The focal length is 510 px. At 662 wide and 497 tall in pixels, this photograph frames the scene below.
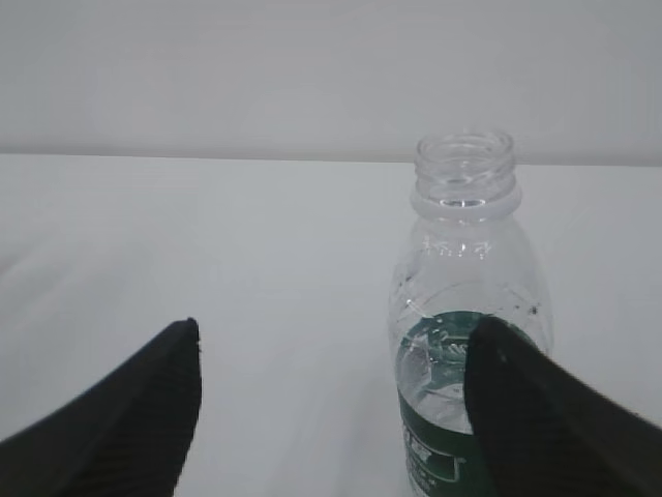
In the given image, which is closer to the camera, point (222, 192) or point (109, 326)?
point (109, 326)

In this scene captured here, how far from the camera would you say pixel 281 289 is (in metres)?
0.375

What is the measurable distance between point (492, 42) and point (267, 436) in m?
0.367

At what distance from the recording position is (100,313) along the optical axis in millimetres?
374

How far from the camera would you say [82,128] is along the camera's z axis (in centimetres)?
58.4

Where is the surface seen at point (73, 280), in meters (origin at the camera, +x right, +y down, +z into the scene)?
(-0.209, 0.040, 0.412)

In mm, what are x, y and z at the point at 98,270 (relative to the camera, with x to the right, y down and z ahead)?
(-193, 33, 419)

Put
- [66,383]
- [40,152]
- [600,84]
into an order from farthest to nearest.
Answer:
[40,152] → [600,84] → [66,383]

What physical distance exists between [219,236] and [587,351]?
0.958ft

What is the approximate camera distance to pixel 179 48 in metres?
0.504

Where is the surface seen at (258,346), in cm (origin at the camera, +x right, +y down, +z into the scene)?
(-4.9, 7.5, 33.1)

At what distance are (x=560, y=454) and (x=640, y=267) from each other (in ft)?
1.044

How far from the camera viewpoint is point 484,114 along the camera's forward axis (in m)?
0.484

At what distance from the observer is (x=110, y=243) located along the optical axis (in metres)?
0.450

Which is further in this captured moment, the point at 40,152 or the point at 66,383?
the point at 40,152

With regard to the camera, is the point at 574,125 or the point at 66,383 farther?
the point at 574,125

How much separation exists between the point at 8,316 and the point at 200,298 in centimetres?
14.5

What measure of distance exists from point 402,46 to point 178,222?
260 mm

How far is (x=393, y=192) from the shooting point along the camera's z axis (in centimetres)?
46.9

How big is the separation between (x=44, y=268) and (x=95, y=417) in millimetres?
405

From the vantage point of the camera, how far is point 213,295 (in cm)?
37.7

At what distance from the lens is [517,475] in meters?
0.095

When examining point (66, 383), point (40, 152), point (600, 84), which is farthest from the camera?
point (40, 152)
